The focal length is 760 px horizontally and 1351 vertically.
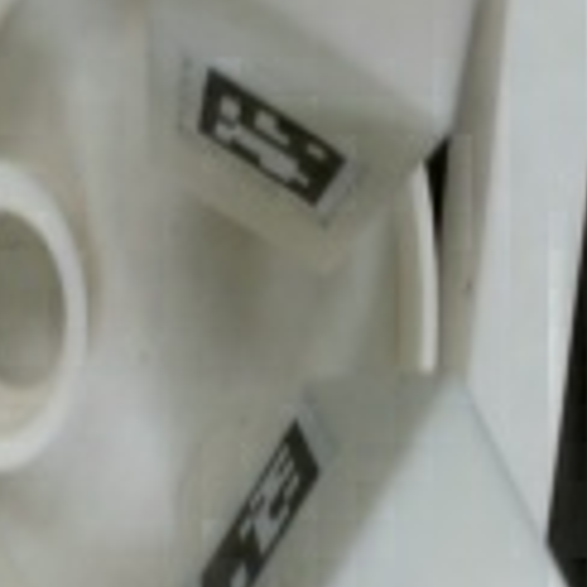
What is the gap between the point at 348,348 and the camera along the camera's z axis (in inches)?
6.71

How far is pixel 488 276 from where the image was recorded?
0.494 ft

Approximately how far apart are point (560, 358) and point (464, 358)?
0.02m

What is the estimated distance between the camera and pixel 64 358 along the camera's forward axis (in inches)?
5.76

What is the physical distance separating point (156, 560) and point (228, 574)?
0.219 ft

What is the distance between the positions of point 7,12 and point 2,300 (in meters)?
0.03

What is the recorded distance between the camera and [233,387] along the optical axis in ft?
0.56

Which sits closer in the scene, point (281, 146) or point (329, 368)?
point (281, 146)

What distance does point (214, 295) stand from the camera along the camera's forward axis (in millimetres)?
168

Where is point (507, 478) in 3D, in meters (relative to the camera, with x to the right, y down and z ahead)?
(0.023, 0.011, 0.081)

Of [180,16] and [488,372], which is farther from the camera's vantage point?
[488,372]

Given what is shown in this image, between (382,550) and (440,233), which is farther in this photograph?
(440,233)

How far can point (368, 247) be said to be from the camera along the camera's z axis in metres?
0.17

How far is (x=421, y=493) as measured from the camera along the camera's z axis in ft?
0.26

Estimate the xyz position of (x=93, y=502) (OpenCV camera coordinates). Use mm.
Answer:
(-44, 26, 168)

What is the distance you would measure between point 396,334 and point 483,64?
0.123 feet

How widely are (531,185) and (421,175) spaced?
22 mm

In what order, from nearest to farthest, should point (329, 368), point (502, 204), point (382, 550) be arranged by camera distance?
1. point (382, 550)
2. point (502, 204)
3. point (329, 368)

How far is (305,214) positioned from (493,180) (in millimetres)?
42

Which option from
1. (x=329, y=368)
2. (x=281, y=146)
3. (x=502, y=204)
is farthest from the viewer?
(x=329, y=368)

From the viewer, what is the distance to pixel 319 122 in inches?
3.97

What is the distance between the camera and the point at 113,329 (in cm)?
16.6

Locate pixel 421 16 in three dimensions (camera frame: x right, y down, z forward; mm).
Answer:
(14, -17, 86)
